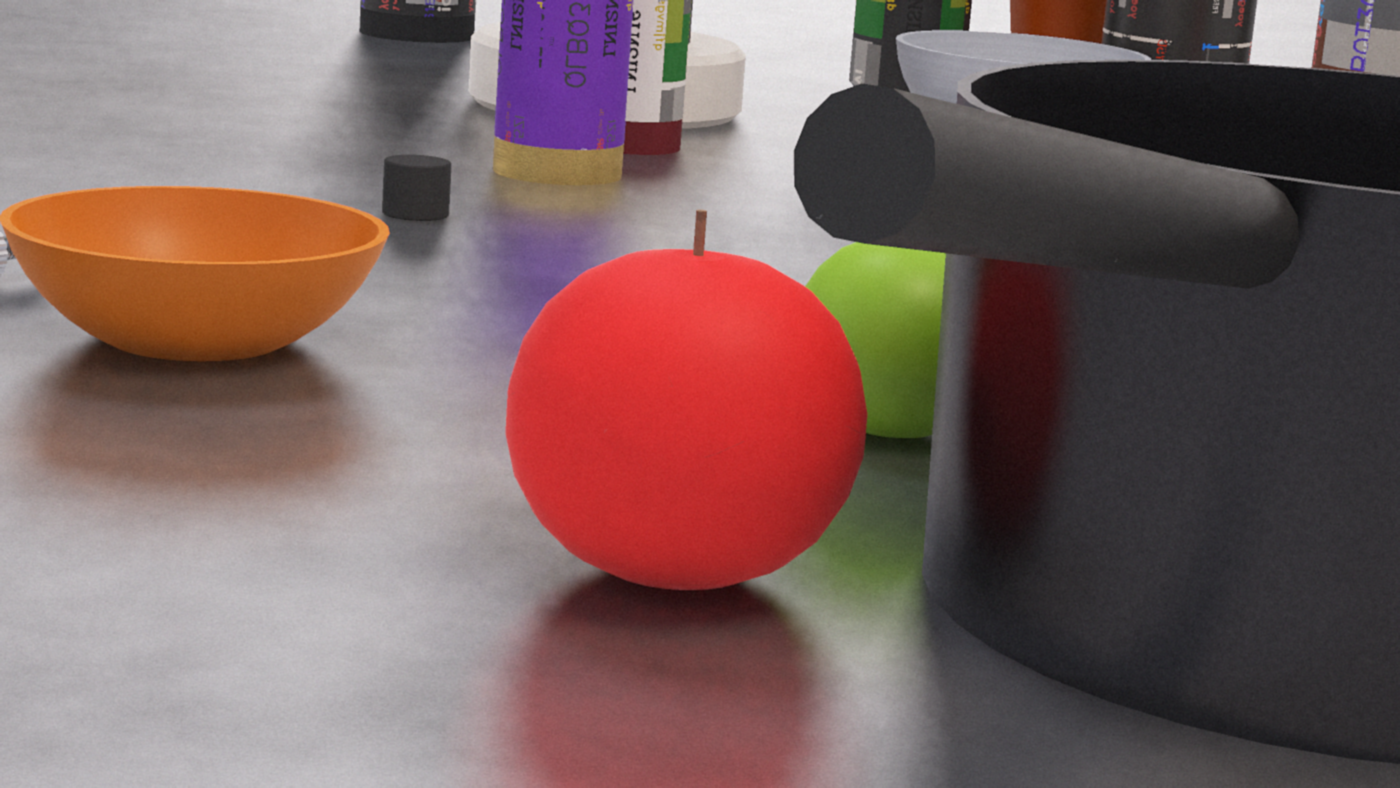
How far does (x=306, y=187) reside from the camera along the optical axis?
1.017 m

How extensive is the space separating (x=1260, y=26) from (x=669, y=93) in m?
0.886

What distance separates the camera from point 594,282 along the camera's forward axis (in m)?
0.565

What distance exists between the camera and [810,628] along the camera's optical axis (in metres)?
0.563

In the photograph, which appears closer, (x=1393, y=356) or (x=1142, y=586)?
(x=1393, y=356)

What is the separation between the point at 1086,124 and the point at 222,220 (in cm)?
29.7

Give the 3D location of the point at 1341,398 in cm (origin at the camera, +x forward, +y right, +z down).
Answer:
(49.4, 12.4, 0.1)

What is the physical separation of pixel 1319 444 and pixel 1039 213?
14.4 centimetres

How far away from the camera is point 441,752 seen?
0.482m

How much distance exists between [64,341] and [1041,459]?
0.341 m

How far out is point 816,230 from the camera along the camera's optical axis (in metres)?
1.008

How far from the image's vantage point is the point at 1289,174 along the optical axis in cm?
67.5

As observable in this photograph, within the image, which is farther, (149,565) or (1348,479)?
(149,565)

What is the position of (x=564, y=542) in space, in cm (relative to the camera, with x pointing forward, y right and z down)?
(57.1, -3.0, 3.3)

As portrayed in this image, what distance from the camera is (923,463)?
0.697 meters

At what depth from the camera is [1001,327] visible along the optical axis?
54.7 cm

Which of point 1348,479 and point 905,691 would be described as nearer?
point 1348,479
